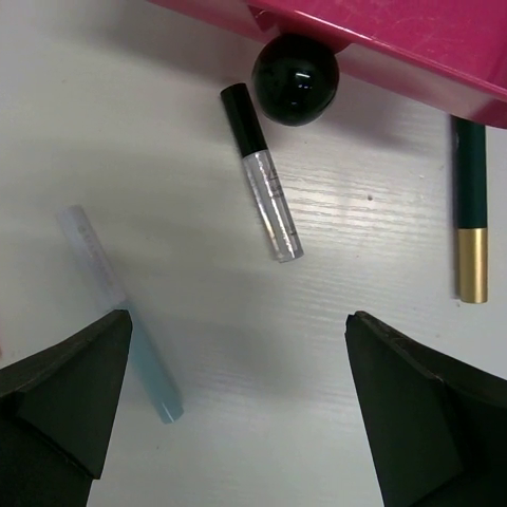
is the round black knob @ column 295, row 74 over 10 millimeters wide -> Yes.
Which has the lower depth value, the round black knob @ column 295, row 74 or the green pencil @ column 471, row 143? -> The round black knob.
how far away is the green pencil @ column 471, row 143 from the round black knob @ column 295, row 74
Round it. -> Approx. 12 centimeters.
